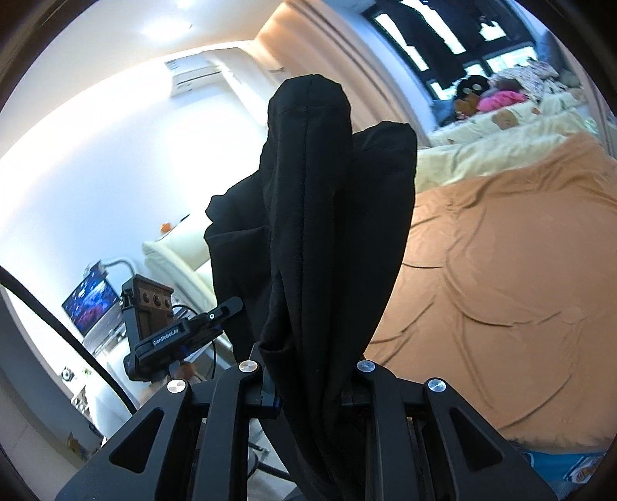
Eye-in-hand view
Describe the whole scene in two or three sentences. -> The wide, tilted view shows a bedroom with pale walls and a bed covered in tan and cream bedding, with soft items piled near the window. Dark clothes hang by the window, and a lit screen stands on the left. In the foreground, a dark gripper holds a piece of black cloth.
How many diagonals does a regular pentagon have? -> Five diagonals
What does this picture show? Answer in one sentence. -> A gripper holds up a bunched piece of black fabric in a bedroom with a bed, a window and a wall-mounted air conditioner.
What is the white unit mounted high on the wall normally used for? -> It is normally used to cool or heat the air in a room.
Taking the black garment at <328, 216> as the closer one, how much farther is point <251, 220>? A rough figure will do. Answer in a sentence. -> It's 88mm deeper.
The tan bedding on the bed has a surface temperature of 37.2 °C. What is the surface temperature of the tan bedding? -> The surface temperature of the tan bedding is 37.2 °C.
